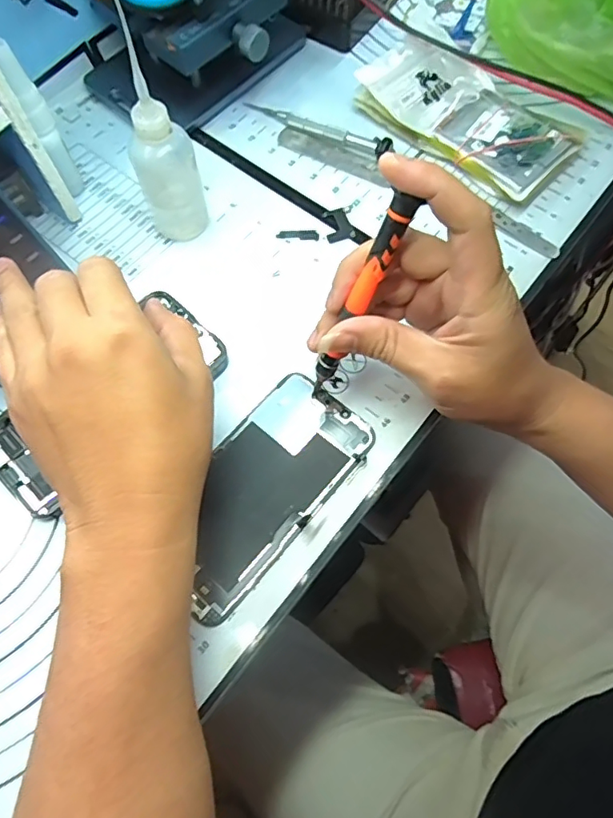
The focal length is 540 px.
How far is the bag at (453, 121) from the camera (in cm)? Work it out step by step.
Edges: (372, 61), (557, 171)
Actual size parallel to the image plane ≈ 15.7 cm
Apparent size = √((557 − 372)² + (171 − 61)²) = 215 px
Distance from the camera = focal length × actual size ÷ apparent size = 540 × 15.7 ÷ 215 = 39.4 cm
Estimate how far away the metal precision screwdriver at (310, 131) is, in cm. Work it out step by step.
Edges: (246, 107), (392, 144)
Actual size parallel to the image plane ≈ 11.3 cm
Apparent size = √((392 − 246)² + (144 − 107)²) = 151 px
Distance from the camera = focal length × actual size ÷ apparent size = 540 × 11.3 ÷ 151 = 40.4 cm
